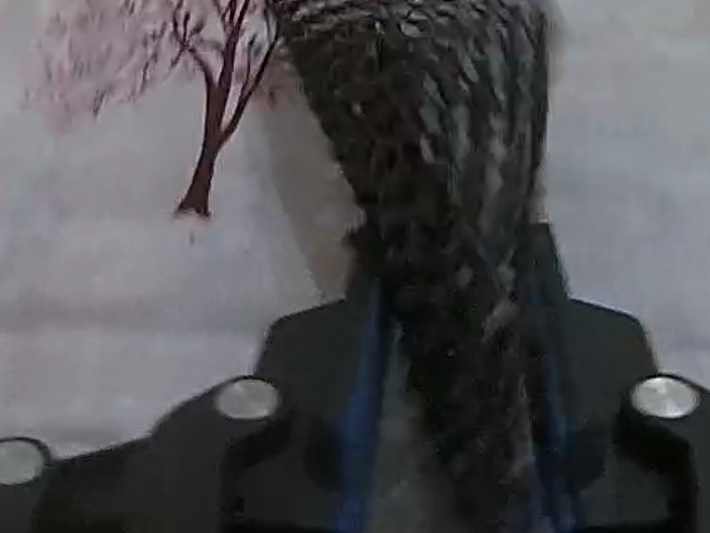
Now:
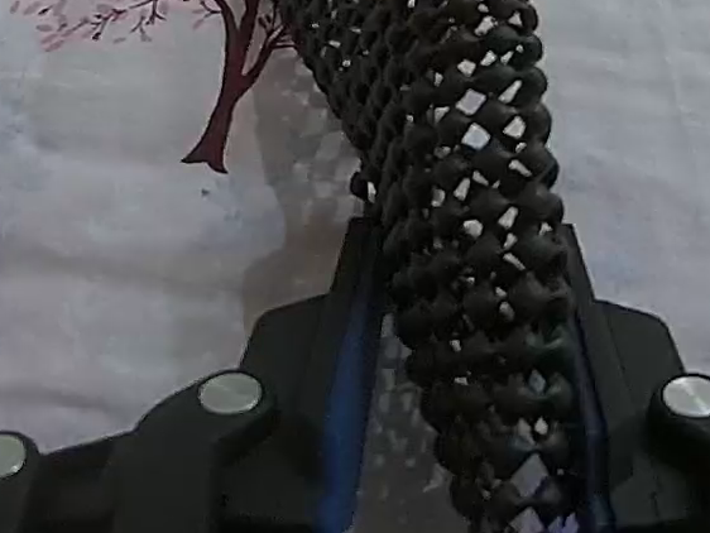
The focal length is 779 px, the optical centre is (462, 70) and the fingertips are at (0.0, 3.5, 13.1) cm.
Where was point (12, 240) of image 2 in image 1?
[34, 302]
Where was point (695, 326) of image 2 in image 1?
[670, 312]
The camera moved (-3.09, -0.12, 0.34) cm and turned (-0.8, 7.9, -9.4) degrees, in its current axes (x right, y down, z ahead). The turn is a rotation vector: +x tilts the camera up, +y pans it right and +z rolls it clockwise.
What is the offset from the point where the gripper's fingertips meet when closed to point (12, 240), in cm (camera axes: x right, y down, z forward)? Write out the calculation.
Same point in image 1: (34, 302)
Lens distortion: too large to triangulate
Depth ~ 12.0 cm
Right of the camera ~ -8.1 cm
Down from the camera ~ 3.0 cm
Offset = (right, down, depth) - fingertips = (-8.1, 3.0, 12.0) - (0.0, 3.5, 13.1) = (-8.1, -0.5, -1.1) cm
If I closed now, would that point be between the fingertips? no
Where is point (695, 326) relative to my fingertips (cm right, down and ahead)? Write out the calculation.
Same point in image 1: (670, 312)
Lens distortion: significant, but it mostly cancels in the depth
Corrected for the turn = (670, 312) rotated by (0.8, -7.9, 9.4) degrees = (518, 316)
Disparity in x = 518 - 695 = -177 px
Pixels from centre = 518 - 462 = 56 px
Depth = (focal length * move right - pixels from centre * move ahead) / disparity = (779 * (-3.09) - 56 * 0.34) / (-177) = (-2407.11 - 19.04) / (-177) = -2426.15 / (-177) = 13.7 cm
Right of the camera ~ 4.4 cm
Down from the camera ~ 4.8 cm
Offset = (right, down, depth) - fingertips = (4.4, 4.8, 13.7) - (0.0, 3.5, 13.1) = (4.4, 1.3, 0.6) cm
If I closed now, would that point be between the fingertips? maybe
